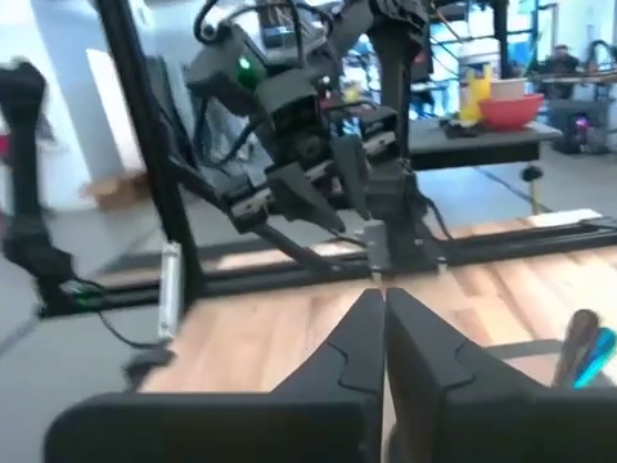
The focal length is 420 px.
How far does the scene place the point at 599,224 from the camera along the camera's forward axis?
0.69 m

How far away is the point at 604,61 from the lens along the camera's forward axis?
168.42 inches

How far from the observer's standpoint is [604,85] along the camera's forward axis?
431.6 cm

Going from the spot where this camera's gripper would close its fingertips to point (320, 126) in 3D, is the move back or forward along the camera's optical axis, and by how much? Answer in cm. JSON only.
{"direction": "forward", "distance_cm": 27.9}

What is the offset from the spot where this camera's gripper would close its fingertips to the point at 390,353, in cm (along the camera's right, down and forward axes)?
(-0.3, 0.6, -2.2)

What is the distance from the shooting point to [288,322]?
602 millimetres

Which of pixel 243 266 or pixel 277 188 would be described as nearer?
pixel 277 188

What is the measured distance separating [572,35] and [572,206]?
2490 millimetres

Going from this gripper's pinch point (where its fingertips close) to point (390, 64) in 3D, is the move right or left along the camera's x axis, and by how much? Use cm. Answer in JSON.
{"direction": "right", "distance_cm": 9.7}

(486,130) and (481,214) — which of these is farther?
(481,214)

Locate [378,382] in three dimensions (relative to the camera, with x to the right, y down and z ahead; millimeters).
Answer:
(10, 22, 60)

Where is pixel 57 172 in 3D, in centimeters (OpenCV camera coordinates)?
(-288.1, -67.4, 505.2)

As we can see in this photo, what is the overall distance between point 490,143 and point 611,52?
184.97 inches

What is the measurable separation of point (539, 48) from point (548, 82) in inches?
16.26

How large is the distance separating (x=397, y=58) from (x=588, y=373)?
1.552 feet

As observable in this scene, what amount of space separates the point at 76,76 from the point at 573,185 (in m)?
5.35

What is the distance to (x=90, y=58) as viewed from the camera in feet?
16.74

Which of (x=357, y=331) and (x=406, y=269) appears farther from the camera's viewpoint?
(x=406, y=269)

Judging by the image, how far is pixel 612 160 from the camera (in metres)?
4.17

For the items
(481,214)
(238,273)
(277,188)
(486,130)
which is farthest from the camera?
(481,214)

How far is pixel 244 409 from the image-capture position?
0.114 ft

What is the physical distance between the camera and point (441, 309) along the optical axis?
1.844 ft

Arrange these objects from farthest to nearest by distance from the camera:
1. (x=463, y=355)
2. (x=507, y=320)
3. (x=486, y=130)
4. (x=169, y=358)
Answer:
(x=486, y=130) → (x=169, y=358) → (x=507, y=320) → (x=463, y=355)

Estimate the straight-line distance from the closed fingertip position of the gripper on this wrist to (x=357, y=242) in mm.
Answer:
705

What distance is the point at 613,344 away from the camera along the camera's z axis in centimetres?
28.6

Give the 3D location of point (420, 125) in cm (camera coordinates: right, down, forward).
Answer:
(33.9, -31.9, 122.8)

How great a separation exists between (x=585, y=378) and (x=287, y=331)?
14.80 inches
